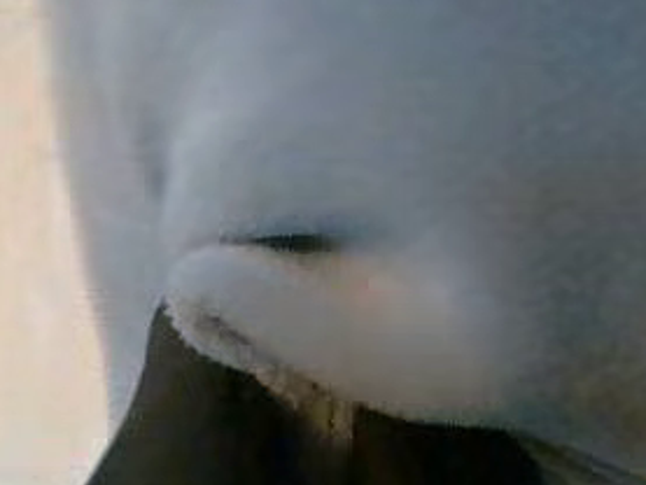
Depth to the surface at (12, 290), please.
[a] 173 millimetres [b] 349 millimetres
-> b
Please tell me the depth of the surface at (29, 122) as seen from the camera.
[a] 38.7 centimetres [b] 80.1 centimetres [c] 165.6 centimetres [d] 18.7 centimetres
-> a
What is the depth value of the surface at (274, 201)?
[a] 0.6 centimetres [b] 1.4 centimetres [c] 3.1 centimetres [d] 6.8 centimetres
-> d
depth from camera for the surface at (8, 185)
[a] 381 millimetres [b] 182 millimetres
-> a
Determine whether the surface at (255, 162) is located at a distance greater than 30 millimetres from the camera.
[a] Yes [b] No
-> a
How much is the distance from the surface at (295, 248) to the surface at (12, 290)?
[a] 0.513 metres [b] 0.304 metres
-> b
